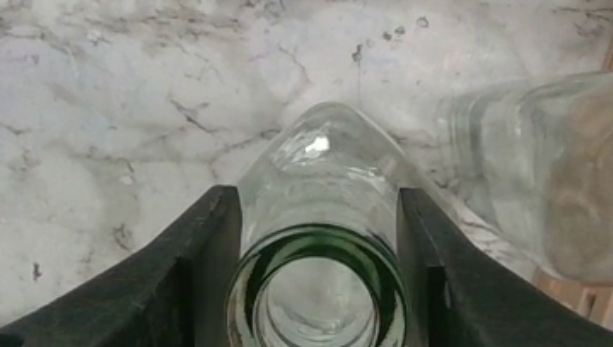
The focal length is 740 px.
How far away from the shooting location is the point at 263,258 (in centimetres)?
11.9

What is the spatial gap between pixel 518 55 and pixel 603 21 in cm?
4.6

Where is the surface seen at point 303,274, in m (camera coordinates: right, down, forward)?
(0.000, 0.015, 0.118)

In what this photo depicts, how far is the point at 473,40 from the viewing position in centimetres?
36.3

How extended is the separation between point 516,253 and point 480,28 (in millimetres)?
114

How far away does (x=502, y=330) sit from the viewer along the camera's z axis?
7.8 cm

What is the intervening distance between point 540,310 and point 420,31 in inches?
11.53

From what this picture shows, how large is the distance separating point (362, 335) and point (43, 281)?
1.002 ft

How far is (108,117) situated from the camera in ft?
1.234

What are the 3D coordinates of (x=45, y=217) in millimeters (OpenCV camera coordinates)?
(-131, 21, 383)

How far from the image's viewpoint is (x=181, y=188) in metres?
0.378

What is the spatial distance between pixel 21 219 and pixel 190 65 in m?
0.115

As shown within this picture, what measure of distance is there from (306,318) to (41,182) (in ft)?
0.971

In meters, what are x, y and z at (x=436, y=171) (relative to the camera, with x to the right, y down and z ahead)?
(0.066, -0.001, 0.371)

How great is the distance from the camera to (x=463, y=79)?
1.200ft

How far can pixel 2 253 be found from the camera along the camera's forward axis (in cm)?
38.5

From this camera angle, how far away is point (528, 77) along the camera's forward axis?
0.363m

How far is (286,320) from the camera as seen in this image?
117 mm
